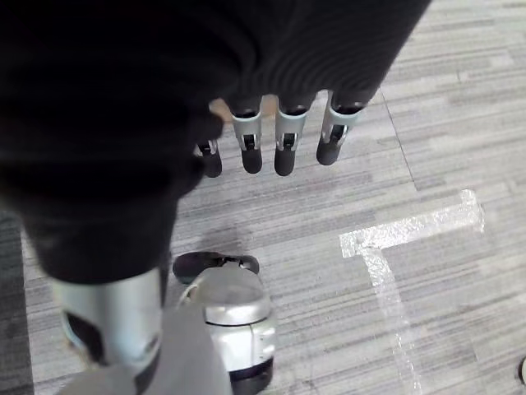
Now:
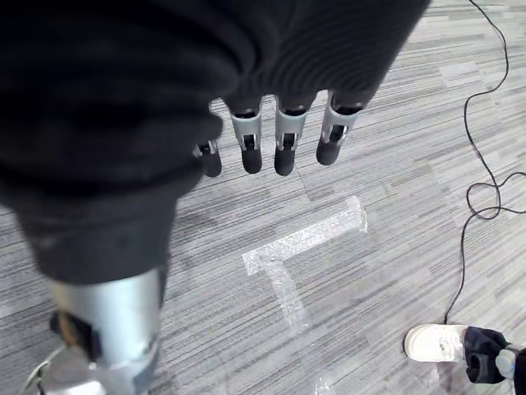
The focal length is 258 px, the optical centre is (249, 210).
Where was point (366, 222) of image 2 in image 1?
[483, 221]
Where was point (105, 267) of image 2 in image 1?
on the gripper
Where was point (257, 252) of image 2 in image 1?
[355, 235]
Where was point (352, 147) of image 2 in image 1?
[468, 138]
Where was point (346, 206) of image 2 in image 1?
[459, 201]
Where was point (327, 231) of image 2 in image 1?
[435, 225]
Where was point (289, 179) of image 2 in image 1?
[394, 166]
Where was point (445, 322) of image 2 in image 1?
out of view
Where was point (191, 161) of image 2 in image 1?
on the gripper
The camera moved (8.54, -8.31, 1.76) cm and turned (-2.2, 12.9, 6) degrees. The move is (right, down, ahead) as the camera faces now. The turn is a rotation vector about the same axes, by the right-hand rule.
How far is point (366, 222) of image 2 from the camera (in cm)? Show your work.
Same point in image 1: (483, 221)
Lens distortion: small
Without the rotation = (483, 221) rotated by (2.2, -12.9, -6) degrees = (393, 192)
Disparity in y = 192 - 222 = -30 px
Pixels from centre = 192 - 210 = -18 px
Depth = (focal length * move down - pixels from centre * move ahead) / disparity = (258 * (-8.31) - (-18) * 1.76) / (-30) = (-2143.98 - (-31.68)) / (-30) = -2112.3 / (-30) = 70.4 cm
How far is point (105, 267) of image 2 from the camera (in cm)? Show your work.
Same point in image 1: it moves with the camera, so can't triangulate
Estimated depth ~ 6.2 cm
